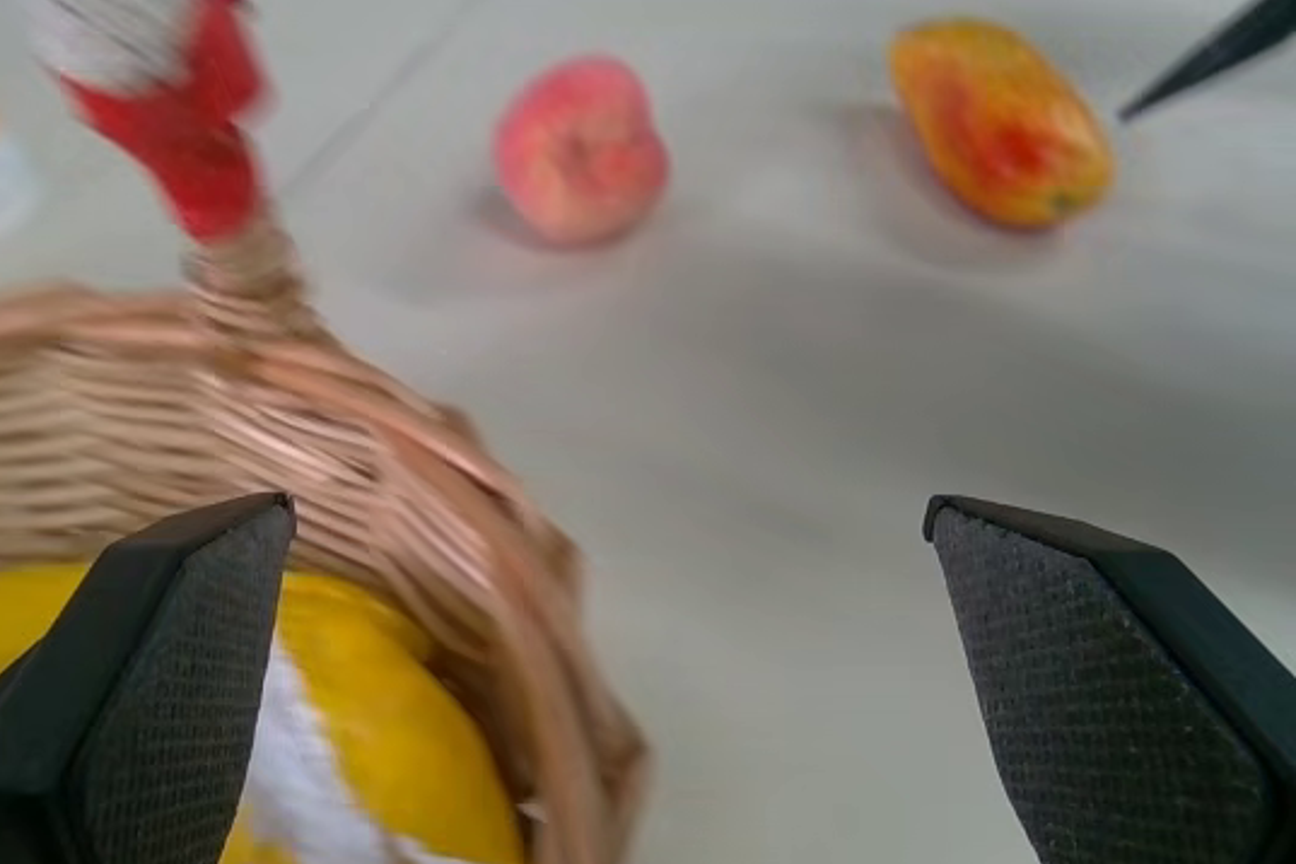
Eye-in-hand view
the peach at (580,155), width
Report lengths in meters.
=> It measures about 0.055 meters.
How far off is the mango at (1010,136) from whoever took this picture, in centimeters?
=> The camera is 31.7 centimeters from the mango at (1010,136).
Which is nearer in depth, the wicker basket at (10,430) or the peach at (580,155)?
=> It's the wicker basket.
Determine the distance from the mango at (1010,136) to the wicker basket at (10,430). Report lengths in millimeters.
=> roughly 312 millimeters
